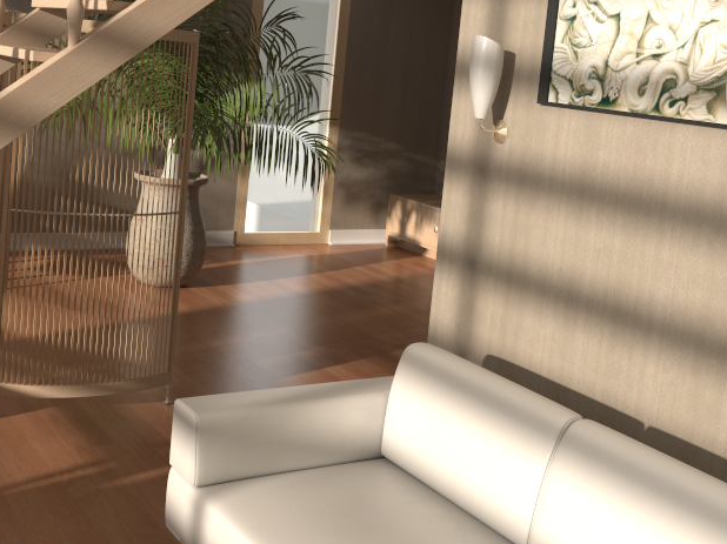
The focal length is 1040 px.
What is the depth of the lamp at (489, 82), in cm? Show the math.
Edges: (488, 37), (493, 139)
Real size ≈ 34.0 cm
Size in pixels = √((493 - 488)² + (139 - 37)²) = 102 px
Depth = focal length × real size / size in pixels = 1040 × 34.0 / 102 = 346.7 cm
